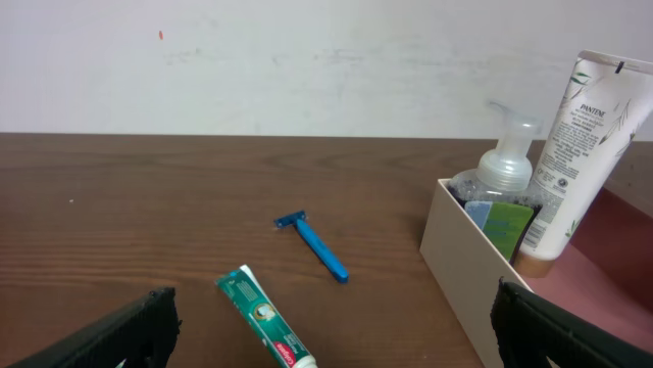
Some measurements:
Does the tube at pixel (606, 106) lie closer than 70 cm to the tips of the claw? Yes or no?
Yes.
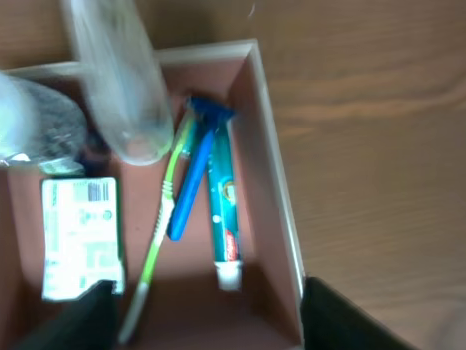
Does the toothpaste tube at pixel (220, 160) lie closer than 8.7 cm to the tips of the claw? Yes or no?
No.
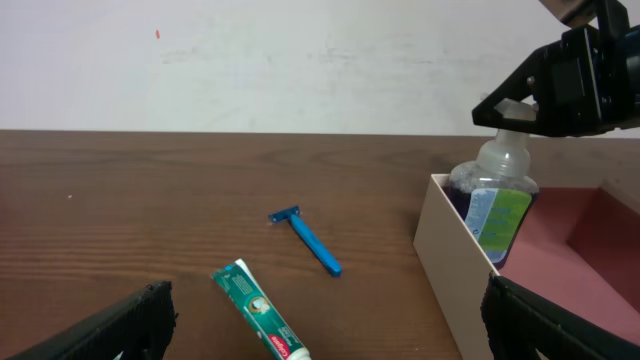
Does the toothpaste tube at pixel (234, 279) lie closer than 30 cm to the tips of the claw? Yes or no?
Yes.
